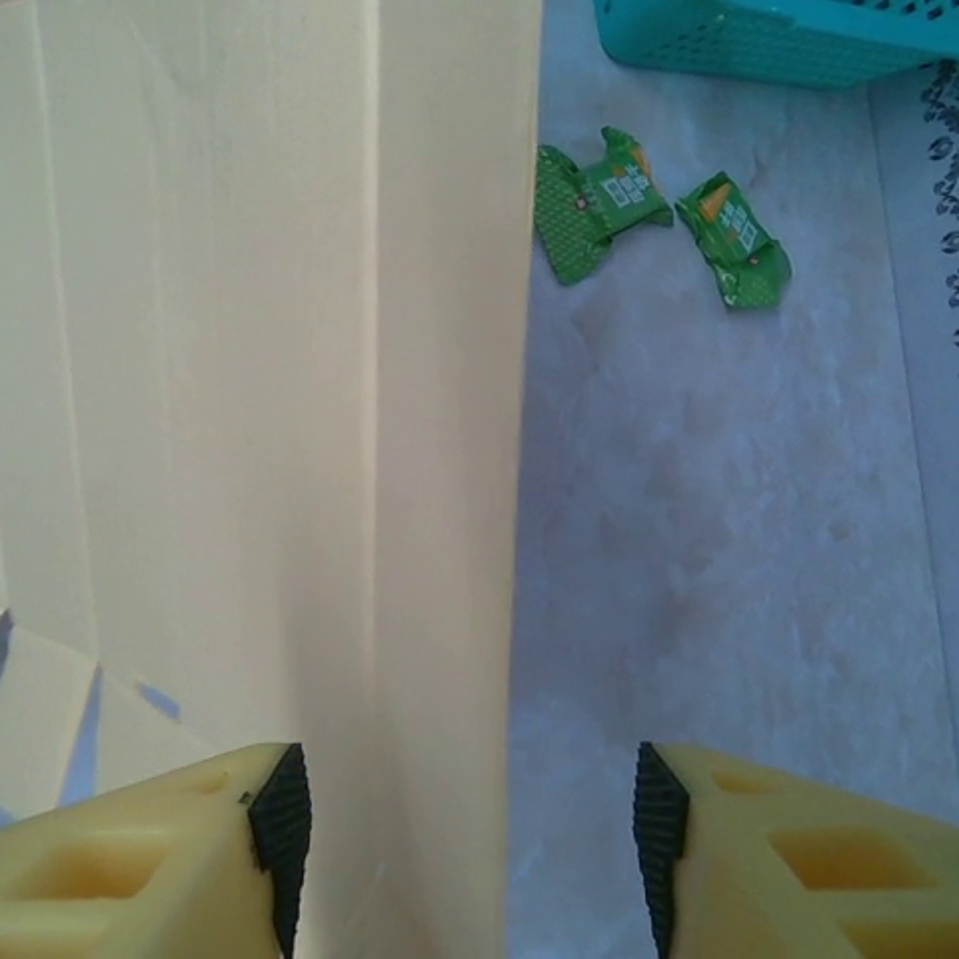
**the green packet seen at x=752, y=268, width
A) 18 mm
B) 37 mm
C) 12 mm
D) 25 mm**
B

**The green packet seen at x=752, y=268 length?
A) 78 mm
B) 112 mm**
A

**How do the green packet seen at x=752, y=268 and the paper box compare, which is closer to the camera?
A) the green packet
B) the paper box**
B

